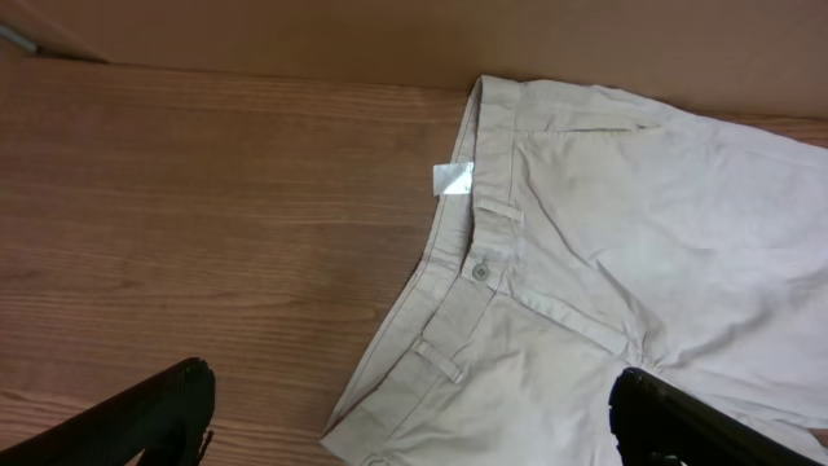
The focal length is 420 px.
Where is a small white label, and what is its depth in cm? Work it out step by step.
Position in the image: (453, 174)
Edges: (434, 179), (473, 177)
Size in the image = √((473 - 434)² + (179 - 177)²) = 39 px
Physical size ≈ 4.2 cm
Distance from the camera = focal length × physical size / size in the image = 420 × 4.2 / 39 = 45.2 cm
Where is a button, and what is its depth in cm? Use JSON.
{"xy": [481, 271], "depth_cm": 43.6}
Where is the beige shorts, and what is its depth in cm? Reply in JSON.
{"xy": [628, 251], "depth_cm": 43.6}
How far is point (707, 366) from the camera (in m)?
0.408
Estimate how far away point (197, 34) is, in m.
0.419
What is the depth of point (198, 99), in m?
0.490
